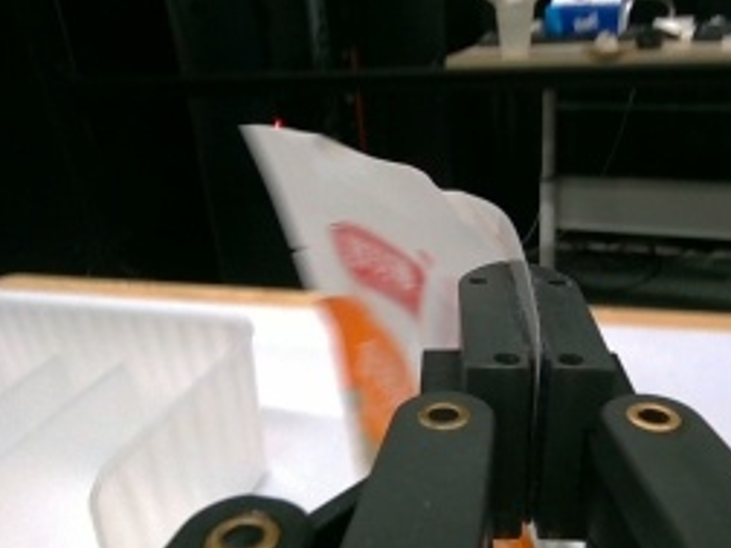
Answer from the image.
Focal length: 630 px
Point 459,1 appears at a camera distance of 1554 millimetres.
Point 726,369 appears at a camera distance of 379 millimetres.
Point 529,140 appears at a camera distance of 1948 millimetres.
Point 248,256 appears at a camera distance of 1706 millimetres.
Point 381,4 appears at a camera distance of 1834 millimetres.
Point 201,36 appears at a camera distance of 1531 millimetres.
